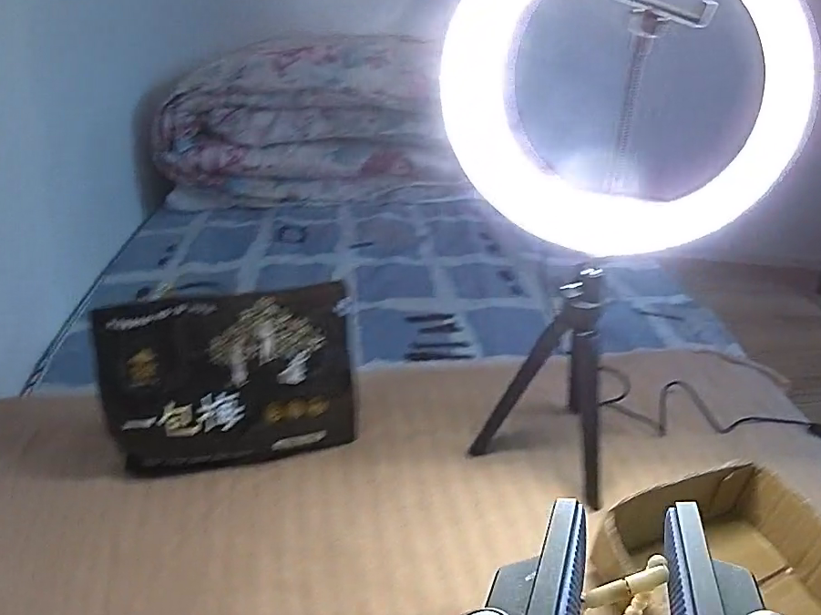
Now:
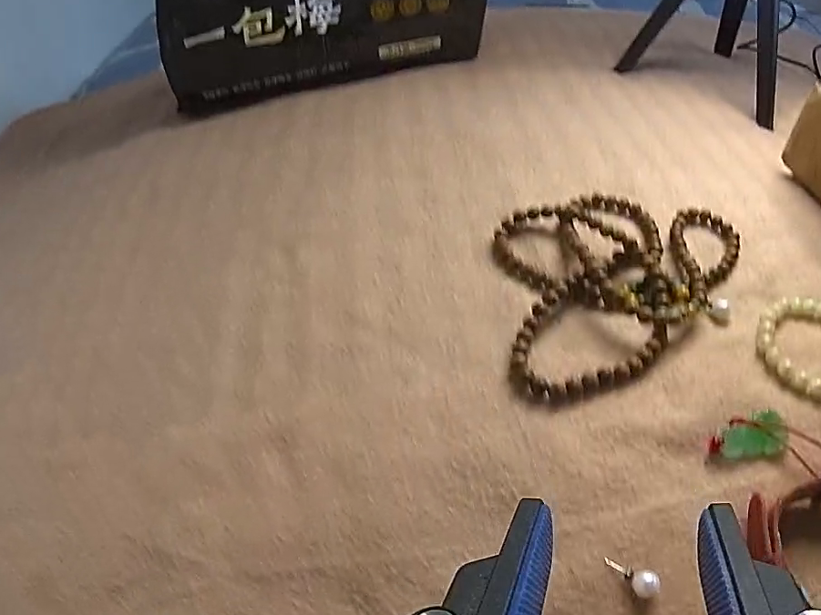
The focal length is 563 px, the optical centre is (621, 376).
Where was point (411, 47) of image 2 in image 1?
[300, 440]
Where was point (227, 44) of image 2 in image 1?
[153, 432]
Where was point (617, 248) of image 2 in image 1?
out of view
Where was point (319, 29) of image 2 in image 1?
[225, 426]
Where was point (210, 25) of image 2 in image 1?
[139, 413]
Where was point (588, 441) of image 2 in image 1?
out of view
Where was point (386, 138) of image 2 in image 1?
[280, 545]
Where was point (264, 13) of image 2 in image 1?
[180, 410]
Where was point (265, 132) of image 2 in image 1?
[193, 515]
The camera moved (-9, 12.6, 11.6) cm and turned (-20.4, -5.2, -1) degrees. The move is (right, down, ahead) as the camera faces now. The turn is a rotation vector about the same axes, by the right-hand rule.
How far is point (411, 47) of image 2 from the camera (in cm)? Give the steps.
Same point in image 1: (300, 440)
Lens distortion: too large to triangulate
Depth ≈ 32.8 cm
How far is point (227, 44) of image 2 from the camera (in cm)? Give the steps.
Same point in image 1: (153, 432)
Lens distortion: too large to triangulate
Depth ≈ 25.0 cm
